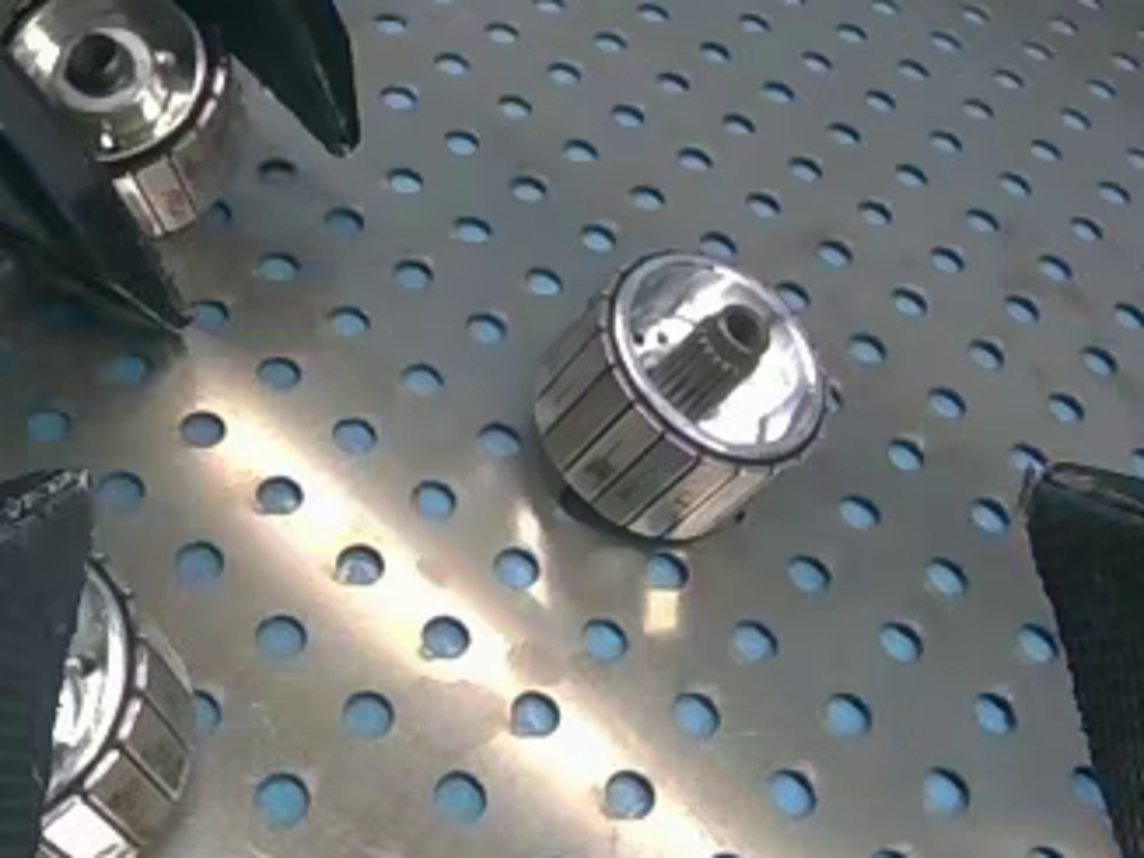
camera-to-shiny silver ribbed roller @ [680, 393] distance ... 9 in
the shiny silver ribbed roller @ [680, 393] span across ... 2 in
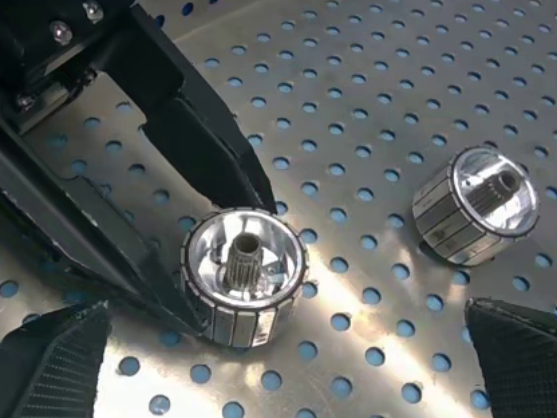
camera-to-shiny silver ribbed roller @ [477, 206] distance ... 7 in
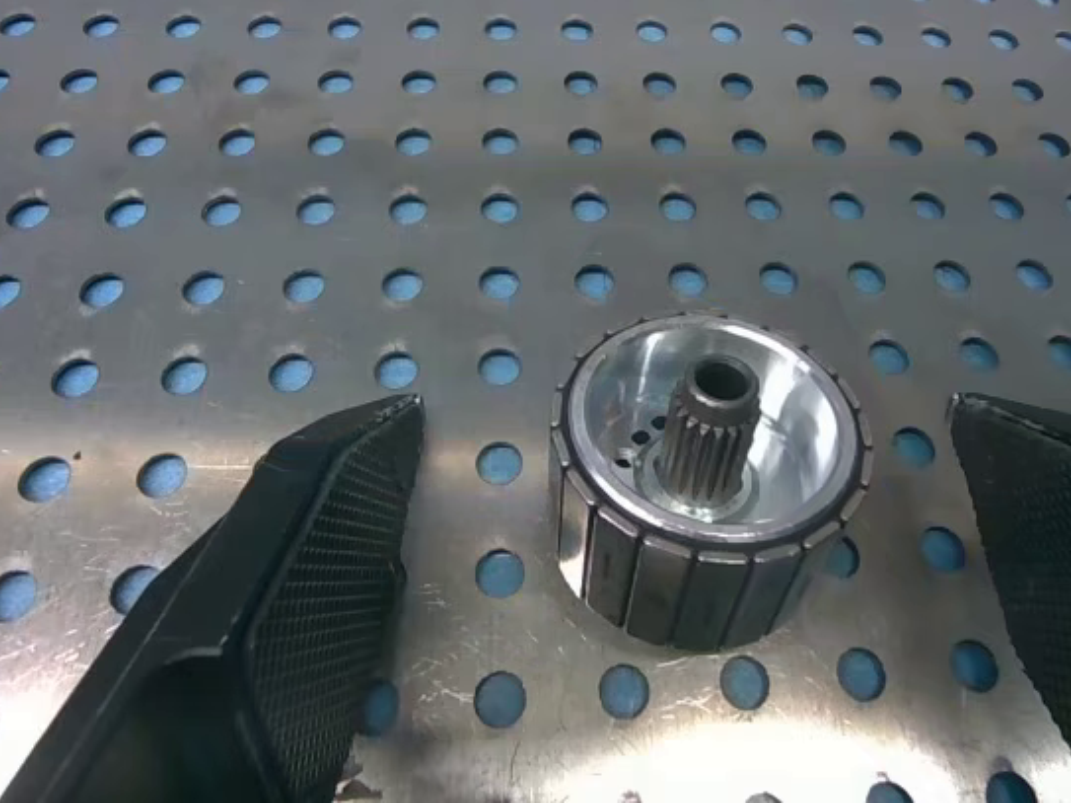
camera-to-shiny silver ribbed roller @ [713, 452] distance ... 3 in
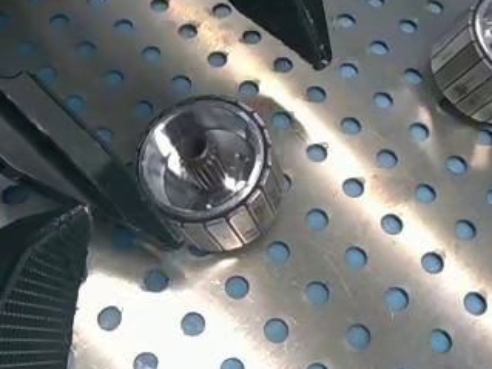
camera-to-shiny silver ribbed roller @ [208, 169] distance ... 6 in
